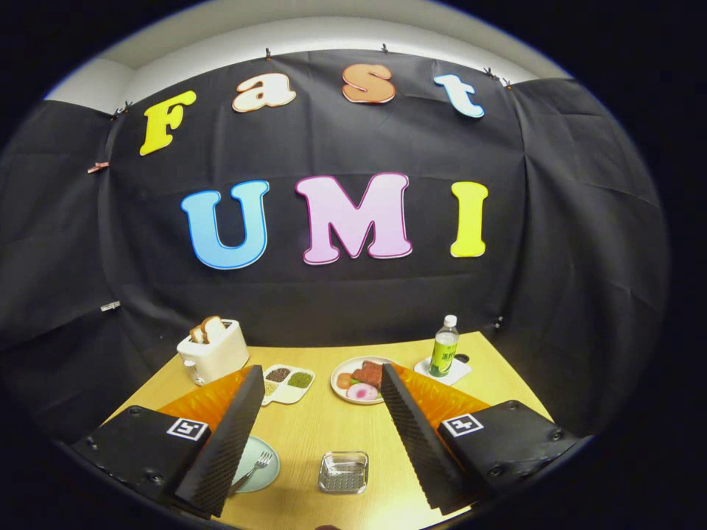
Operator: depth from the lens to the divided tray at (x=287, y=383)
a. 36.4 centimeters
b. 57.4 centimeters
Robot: b.
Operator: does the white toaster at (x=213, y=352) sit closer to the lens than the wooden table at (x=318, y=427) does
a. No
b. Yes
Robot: a.
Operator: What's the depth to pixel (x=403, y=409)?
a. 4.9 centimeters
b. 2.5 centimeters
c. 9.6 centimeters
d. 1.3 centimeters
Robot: c.
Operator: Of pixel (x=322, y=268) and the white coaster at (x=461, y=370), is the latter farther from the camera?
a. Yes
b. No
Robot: b.
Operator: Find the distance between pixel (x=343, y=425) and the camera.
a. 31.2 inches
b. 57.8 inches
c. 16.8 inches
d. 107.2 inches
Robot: c.
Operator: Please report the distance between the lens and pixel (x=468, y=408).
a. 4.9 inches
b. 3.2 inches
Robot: b.
